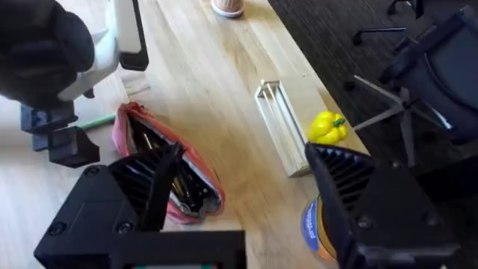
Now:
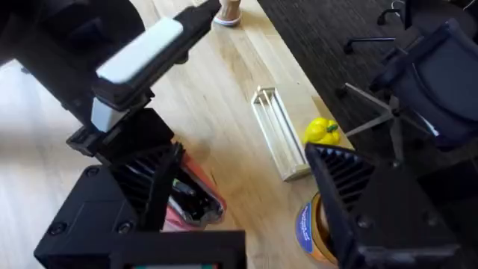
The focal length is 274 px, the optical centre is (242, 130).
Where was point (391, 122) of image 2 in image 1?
[402, 115]
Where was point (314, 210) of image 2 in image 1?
[319, 208]
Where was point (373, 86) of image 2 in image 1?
[382, 78]
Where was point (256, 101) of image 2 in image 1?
[260, 95]
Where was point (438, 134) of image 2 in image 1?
[450, 127]
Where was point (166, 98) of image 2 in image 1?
[167, 92]
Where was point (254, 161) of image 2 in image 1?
[258, 156]
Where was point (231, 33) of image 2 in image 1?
[234, 25]
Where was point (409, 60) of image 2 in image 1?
[421, 51]
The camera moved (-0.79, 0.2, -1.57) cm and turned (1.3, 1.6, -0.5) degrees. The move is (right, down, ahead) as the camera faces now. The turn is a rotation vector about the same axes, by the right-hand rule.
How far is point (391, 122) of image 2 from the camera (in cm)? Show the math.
In image 1: (402, 115)
Lens distortion: small
With the camera's turn undone = (402, 115) rotated by (-1.3, -1.6, 0.5) degrees = (392, 123)
Shift in x = 392 - 391 = 1 px, too small to triangulate
Depth by eye ≈ 160.3 cm
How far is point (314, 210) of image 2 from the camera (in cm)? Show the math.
In image 1: (319, 208)
Lens distortion: small
With the camera's turn undone = (319, 208) rotated by (-1.3, -1.6, 0.5) degrees = (311, 215)
Shift in y = 215 - 210 = 5 px, too small to triangulate
Depth by eye ≈ 42.6 cm
